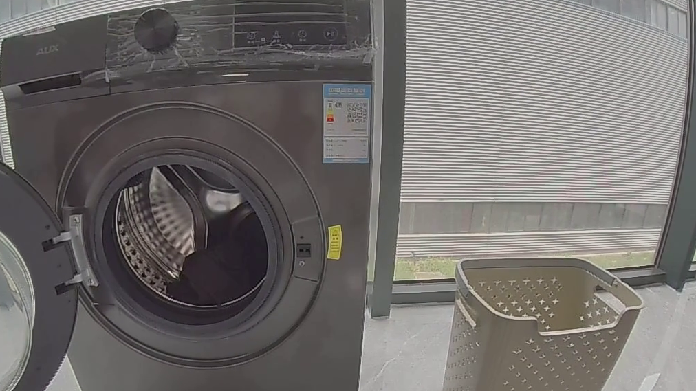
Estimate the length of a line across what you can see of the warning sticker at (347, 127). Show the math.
True span ≈ 10.9 cm
Opposite edges: (347, 84), (347, 162)
Span in the image = 162 − 84 = 78 px
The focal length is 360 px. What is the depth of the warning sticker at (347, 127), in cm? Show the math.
Distance from the camera = focal length × true span ÷ span in the image = 360 × 10.9 ÷ 78 = 50.3 cm
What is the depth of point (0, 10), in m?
0.951
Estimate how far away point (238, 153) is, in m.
0.502
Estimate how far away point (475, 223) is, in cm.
120.2
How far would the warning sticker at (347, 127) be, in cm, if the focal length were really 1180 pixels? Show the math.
Distance from the camera = focal length × true span ÷ span in the image = 1180 × 10.9 ÷ 78 = 164.9 cm
